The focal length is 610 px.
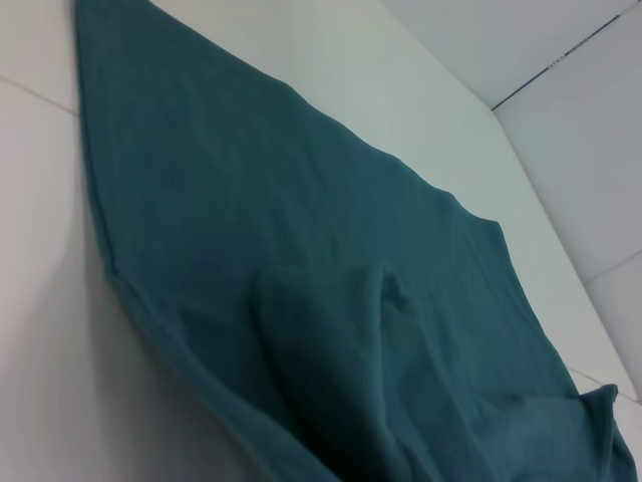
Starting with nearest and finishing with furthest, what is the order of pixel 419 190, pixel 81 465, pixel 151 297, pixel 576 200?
1. pixel 81 465
2. pixel 151 297
3. pixel 419 190
4. pixel 576 200

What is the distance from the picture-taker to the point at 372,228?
0.471m

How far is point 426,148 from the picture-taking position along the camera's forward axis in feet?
2.318

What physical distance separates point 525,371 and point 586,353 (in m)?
0.232

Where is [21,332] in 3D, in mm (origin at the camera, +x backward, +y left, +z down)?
(-216, 102, 31)

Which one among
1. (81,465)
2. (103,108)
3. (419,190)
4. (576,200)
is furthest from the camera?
(576,200)

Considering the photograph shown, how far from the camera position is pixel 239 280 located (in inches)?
12.43

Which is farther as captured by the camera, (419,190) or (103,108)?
(419,190)

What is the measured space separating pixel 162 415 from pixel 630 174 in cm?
87.5

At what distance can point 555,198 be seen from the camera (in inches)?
39.23

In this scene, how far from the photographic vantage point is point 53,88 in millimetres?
296

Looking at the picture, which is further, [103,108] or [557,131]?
[557,131]

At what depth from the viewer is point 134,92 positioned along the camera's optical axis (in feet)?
1.112

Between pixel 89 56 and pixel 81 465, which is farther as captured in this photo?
pixel 89 56

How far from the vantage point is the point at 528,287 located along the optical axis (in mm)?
699

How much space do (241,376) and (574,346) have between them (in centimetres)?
54.6

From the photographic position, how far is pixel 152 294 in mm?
266

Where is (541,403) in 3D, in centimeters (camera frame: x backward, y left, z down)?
(-50.3, -18.5, 12.9)

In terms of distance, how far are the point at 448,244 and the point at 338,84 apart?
189mm

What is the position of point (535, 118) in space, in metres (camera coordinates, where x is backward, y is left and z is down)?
(-1.060, -0.380, -0.217)

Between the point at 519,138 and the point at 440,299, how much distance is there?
26.61 inches

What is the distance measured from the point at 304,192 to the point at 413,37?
637 mm

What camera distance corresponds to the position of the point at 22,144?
263 mm
